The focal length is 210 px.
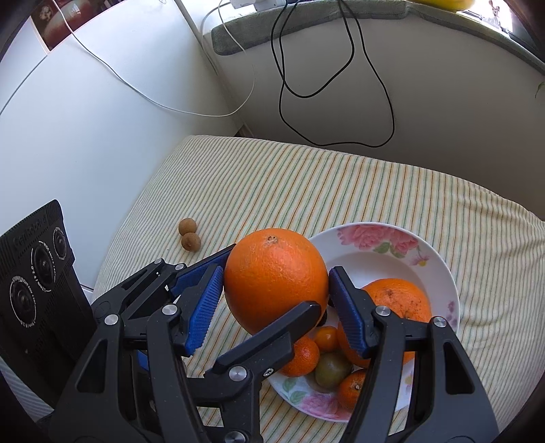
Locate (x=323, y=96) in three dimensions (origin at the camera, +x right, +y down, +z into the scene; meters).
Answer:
(0.104, -0.251, 0.379)

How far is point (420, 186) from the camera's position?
0.660 ft

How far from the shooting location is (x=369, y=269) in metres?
0.173

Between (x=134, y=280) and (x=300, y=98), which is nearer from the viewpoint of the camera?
(x=134, y=280)

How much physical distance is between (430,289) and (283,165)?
0.231 metres

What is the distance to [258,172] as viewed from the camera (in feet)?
0.943

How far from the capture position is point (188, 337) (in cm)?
6.3

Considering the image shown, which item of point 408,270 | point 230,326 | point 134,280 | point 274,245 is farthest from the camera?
point 230,326

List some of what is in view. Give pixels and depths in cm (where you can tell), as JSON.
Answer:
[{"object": "large orange", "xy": [276, 276], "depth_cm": 9.4}, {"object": "white cabinet", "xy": [85, 136]}, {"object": "greenish tomato", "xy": [332, 369], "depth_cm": 12.2}, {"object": "striped cloth", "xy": [340, 184], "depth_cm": 23.9}, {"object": "white flowered plate", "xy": [374, 258], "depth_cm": 17.1}]

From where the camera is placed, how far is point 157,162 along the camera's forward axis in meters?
0.404

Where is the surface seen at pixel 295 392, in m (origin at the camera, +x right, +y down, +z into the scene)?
(0.017, 0.141, 0.124)

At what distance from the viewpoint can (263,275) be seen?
0.313 ft

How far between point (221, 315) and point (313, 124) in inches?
17.36

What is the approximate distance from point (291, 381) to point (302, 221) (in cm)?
16.4

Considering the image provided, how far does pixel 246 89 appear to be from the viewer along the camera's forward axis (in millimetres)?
451

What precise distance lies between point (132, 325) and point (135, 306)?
0.121ft

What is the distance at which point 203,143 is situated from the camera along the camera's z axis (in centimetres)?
38.2

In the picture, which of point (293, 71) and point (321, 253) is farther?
point (293, 71)
